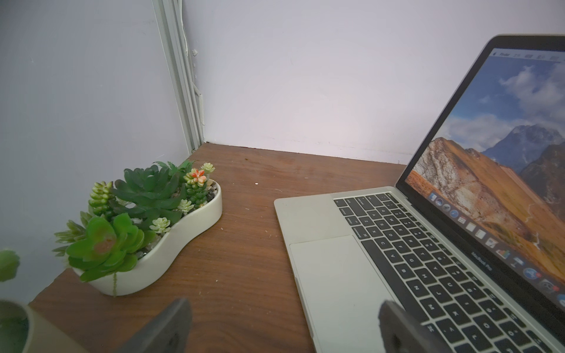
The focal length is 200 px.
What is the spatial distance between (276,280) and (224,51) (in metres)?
0.454

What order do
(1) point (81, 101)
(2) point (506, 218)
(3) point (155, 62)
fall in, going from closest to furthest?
(2) point (506, 218)
(1) point (81, 101)
(3) point (155, 62)

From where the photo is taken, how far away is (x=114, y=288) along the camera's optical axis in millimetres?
192

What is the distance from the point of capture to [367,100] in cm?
44.4

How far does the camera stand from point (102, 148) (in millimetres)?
300

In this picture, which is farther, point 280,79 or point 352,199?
point 280,79

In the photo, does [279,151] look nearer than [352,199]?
No

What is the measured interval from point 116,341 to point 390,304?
8.76 inches

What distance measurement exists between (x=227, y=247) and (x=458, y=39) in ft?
1.771

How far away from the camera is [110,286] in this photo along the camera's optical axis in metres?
0.190

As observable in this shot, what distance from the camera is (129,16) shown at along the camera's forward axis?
0.320 meters

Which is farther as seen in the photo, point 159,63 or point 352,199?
point 159,63

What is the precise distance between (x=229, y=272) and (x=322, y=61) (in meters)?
0.419

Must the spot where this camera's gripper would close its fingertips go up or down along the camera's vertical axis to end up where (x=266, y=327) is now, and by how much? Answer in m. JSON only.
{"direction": "down", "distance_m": 0.074}

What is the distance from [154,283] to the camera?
0.216m

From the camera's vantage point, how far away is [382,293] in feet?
0.691

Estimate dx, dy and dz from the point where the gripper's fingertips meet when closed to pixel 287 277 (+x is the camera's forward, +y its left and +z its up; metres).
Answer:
(0.134, -0.006, -0.048)

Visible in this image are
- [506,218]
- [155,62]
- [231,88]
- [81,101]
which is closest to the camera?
[506,218]

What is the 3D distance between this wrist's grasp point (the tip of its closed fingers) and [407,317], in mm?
52

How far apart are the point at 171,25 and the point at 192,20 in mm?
46

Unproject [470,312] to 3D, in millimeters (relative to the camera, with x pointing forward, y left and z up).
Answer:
(197, -188, -118)

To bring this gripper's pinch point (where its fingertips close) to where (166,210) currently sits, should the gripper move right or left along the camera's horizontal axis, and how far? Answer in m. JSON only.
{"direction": "left", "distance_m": 0.130}

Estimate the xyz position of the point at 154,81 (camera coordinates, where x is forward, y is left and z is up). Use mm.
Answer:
(385, 250, 192)

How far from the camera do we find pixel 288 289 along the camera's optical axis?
0.713ft

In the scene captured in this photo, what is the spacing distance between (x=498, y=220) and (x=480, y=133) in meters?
0.106

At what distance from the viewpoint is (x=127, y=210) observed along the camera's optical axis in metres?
0.199

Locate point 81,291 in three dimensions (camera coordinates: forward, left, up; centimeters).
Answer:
(20.4, 20.8, -10.1)
